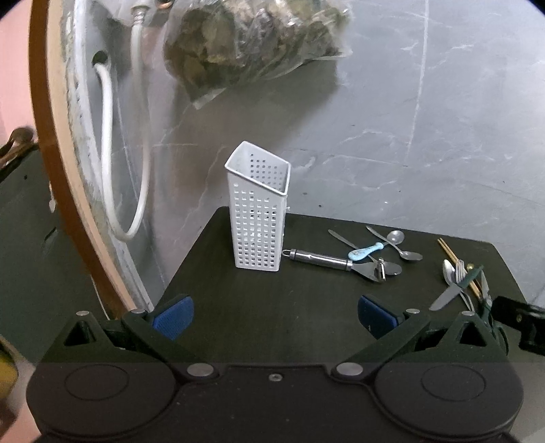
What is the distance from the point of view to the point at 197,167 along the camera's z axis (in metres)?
0.521

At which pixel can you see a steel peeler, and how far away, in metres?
(335, 264), 0.406 metres

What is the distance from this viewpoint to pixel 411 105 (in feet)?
1.201

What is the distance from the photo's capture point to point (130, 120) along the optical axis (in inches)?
18.66

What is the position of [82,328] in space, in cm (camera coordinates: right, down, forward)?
(-7.3, 3.7, 7.1)

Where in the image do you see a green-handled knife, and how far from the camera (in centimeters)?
(453, 289), 35.8 centimeters

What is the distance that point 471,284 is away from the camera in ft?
1.201

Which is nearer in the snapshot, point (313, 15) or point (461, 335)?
point (461, 335)

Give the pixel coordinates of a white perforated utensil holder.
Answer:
(258, 214)

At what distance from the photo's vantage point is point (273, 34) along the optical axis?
239 millimetres

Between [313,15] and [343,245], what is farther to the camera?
[343,245]

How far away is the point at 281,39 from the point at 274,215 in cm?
23.2

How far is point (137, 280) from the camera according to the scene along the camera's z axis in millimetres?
665

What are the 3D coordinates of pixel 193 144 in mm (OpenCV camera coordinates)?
(-168, -184, 490)

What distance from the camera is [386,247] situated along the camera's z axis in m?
0.457

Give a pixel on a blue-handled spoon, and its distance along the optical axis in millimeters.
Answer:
[366,250], 428 millimeters

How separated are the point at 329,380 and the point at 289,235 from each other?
0.428 meters

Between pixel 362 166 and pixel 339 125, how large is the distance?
92 mm

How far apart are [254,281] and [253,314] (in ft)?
0.204

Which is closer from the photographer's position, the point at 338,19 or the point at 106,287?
the point at 338,19

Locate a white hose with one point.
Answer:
[108, 159]

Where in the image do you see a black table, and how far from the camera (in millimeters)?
(272,313), 335 millimeters

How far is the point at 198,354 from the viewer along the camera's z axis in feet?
0.904
